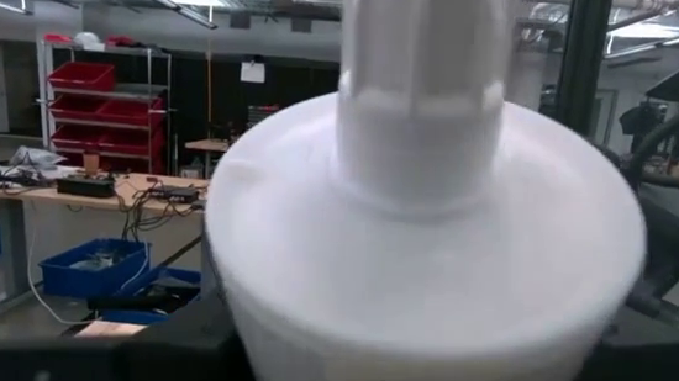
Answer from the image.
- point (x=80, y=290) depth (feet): 8.2
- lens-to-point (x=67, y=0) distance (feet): 16.1
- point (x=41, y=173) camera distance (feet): 7.5
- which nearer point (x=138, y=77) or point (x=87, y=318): point (x=87, y=318)
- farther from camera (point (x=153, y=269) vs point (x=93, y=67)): point (x=93, y=67)
